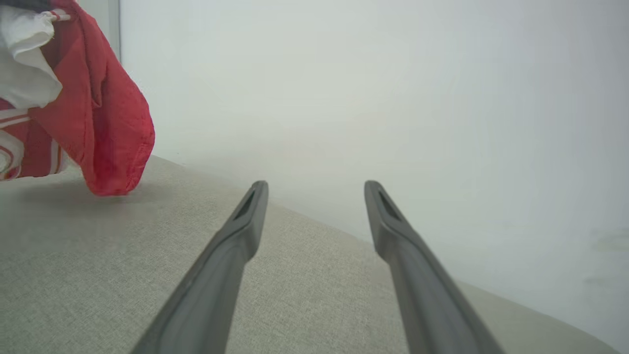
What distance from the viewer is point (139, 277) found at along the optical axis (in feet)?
0.818

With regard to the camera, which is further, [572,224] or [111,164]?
[572,224]

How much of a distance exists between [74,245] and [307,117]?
48.1 cm

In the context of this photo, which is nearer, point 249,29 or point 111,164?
point 111,164

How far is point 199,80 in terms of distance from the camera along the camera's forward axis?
0.694m

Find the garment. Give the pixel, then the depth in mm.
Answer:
(103,118), 317 mm

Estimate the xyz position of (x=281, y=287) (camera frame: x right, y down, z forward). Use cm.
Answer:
(-3.7, 13.2, 28.1)

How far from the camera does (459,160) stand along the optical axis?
0.495 m

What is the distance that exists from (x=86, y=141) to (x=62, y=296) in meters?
0.192

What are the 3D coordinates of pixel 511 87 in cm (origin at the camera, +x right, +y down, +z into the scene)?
(37.5, -16.5, 43.4)

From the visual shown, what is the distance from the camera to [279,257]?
329 millimetres

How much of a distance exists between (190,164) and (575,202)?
38.60 inches

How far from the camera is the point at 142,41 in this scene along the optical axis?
733 millimetres

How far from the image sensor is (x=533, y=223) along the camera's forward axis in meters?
0.469

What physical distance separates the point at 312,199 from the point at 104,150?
44.2 cm

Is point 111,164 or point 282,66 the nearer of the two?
point 111,164

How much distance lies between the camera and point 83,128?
0.295 m

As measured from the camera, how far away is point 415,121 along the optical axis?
20.04 inches
